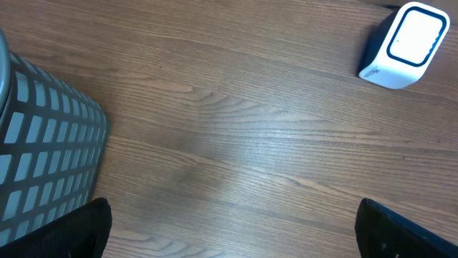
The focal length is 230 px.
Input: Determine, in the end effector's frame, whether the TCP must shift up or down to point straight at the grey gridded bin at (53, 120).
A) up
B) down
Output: B
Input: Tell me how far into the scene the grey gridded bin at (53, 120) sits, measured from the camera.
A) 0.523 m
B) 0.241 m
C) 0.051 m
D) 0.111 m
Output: B
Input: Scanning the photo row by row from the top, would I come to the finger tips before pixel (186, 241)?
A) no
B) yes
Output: B
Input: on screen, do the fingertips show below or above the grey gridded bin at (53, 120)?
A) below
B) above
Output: A
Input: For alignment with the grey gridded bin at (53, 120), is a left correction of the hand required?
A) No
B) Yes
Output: B
